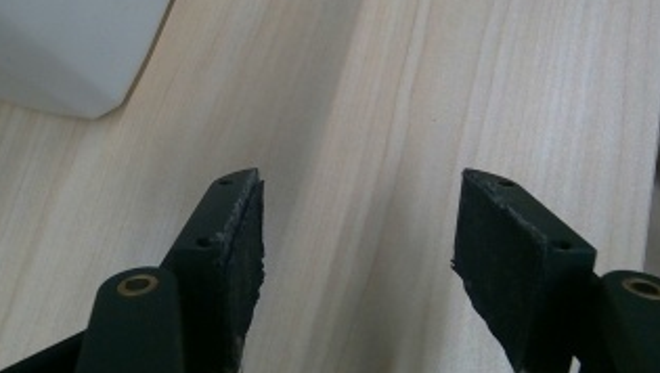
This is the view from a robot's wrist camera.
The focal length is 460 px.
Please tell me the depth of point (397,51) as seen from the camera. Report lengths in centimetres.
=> 16 centimetres
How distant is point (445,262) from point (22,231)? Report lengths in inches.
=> 6 inches
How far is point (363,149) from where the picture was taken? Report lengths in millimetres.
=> 154 millimetres
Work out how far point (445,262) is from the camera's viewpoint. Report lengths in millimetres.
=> 146 millimetres
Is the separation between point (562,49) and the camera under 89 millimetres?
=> Nope
